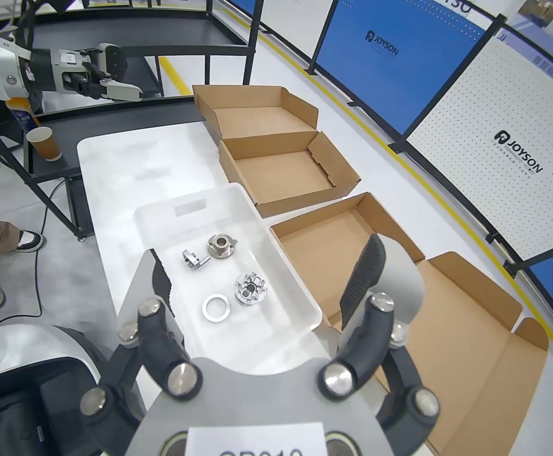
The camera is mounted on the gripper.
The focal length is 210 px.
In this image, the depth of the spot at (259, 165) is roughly 0.590m.
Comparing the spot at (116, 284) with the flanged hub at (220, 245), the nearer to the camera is the spot at (116, 284).
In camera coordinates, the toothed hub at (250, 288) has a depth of 0.387m.
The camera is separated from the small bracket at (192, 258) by 0.387m.
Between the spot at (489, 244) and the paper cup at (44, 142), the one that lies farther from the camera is the spot at (489, 244).
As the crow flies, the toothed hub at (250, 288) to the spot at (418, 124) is 2.233m.
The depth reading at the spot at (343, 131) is 1.917m.
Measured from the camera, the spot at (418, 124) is 1.801m away.
